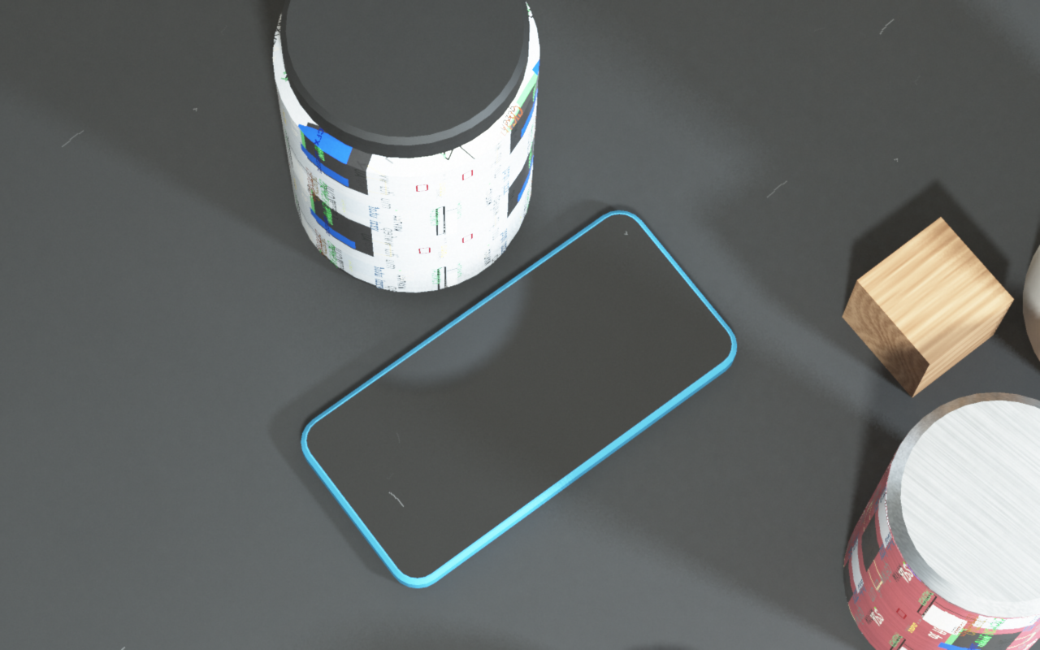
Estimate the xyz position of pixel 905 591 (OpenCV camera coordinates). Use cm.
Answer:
(12.4, 8.6, 86.2)

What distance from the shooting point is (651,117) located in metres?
1.007

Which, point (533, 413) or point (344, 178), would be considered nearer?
point (344, 178)

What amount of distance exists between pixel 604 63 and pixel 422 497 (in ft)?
0.608

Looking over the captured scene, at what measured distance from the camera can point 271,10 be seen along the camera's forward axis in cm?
101.8

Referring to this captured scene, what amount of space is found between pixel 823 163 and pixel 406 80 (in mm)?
207

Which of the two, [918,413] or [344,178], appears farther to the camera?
[918,413]

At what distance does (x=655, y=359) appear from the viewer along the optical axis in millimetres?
967

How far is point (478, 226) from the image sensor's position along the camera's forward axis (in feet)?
3.062

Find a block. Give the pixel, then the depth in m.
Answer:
[926, 306], 0.943 m

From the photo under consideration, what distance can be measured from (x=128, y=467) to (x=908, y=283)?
0.936 ft

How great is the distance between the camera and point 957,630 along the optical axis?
2.834ft

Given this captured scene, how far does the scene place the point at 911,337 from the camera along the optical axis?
0.939 meters

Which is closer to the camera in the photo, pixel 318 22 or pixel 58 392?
pixel 318 22

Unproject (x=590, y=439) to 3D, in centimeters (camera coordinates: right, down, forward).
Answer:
(2.5, 4.1, 95.7)

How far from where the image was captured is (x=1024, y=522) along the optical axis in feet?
2.771

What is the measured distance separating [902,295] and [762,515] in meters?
0.093

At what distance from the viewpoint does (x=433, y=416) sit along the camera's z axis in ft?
3.144
